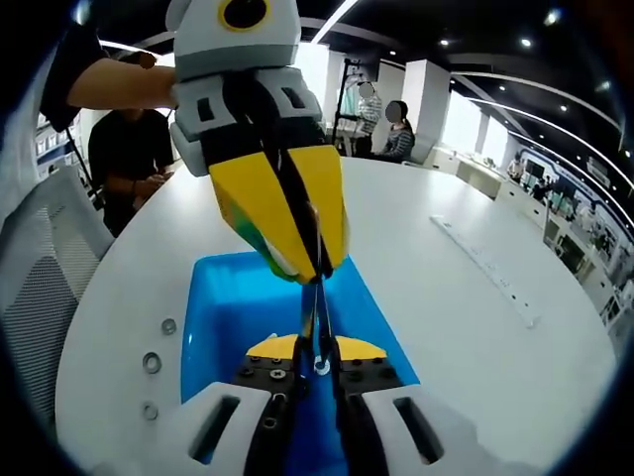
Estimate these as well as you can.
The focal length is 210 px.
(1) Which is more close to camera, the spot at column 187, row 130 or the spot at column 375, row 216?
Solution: The spot at column 187, row 130
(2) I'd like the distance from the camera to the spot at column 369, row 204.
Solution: Approximately 38.8cm
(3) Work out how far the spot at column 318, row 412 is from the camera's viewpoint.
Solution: Approximately 10.7cm
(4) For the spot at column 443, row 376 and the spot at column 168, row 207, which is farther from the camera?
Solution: The spot at column 168, row 207
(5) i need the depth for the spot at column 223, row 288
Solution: Approximately 15.5cm
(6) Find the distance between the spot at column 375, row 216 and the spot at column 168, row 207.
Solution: Approximately 37.0cm
